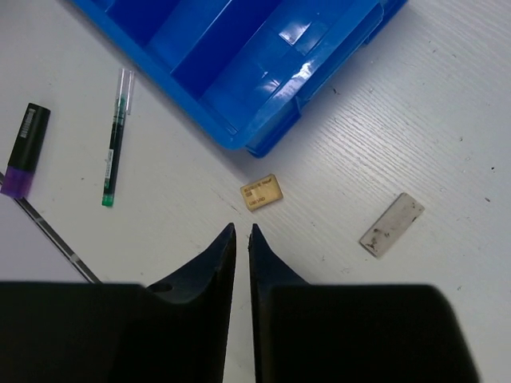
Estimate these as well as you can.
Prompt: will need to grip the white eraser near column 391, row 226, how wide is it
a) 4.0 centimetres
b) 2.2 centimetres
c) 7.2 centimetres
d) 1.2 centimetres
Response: b

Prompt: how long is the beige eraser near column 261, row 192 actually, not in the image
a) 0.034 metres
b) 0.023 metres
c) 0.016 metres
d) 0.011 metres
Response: a

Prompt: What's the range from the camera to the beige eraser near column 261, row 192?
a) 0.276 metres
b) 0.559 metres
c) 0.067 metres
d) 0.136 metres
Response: a

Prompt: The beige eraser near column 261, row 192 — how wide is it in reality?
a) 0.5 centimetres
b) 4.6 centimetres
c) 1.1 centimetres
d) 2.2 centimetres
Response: d

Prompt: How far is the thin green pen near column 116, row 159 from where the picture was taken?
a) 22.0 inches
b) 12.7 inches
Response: b

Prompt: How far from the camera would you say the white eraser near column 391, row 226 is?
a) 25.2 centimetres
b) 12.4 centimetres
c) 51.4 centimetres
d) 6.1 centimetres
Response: a

